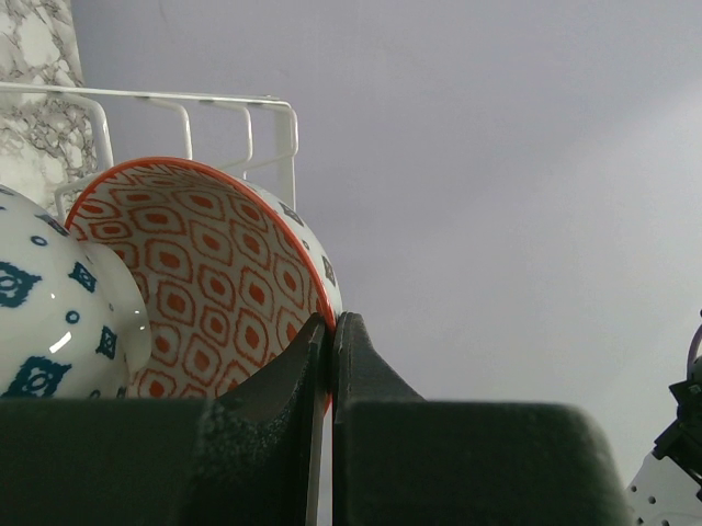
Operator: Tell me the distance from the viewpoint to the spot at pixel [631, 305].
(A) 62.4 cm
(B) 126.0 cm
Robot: (A) 62.4 cm
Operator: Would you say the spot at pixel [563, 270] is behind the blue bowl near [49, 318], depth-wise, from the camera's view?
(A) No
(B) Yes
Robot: (B) Yes
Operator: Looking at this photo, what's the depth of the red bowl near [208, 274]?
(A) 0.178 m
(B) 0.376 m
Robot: (A) 0.178 m
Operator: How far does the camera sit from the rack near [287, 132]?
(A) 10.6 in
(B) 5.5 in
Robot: (A) 10.6 in
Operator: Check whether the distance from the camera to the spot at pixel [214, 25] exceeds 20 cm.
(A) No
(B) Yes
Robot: (B) Yes
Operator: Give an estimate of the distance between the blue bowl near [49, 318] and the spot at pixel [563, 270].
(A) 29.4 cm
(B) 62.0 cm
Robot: (B) 62.0 cm
